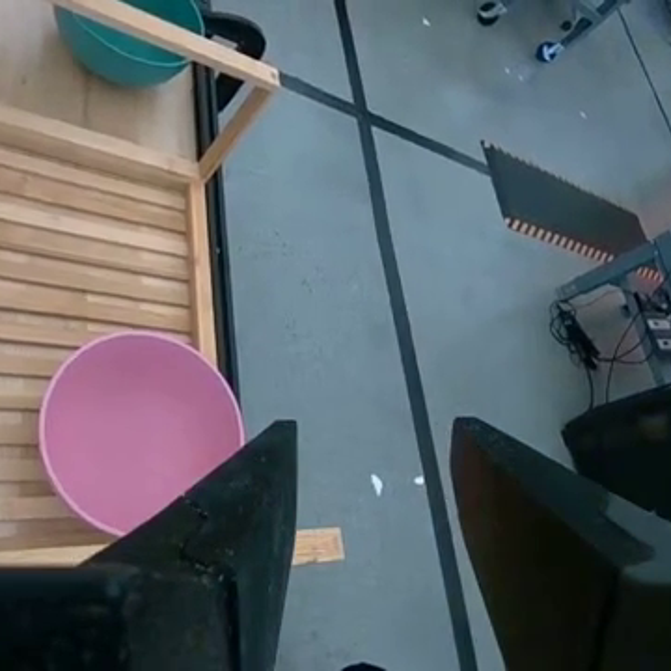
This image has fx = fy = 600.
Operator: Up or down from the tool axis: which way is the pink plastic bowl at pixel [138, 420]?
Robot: down
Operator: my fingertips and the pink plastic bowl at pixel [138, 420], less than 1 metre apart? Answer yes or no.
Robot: yes
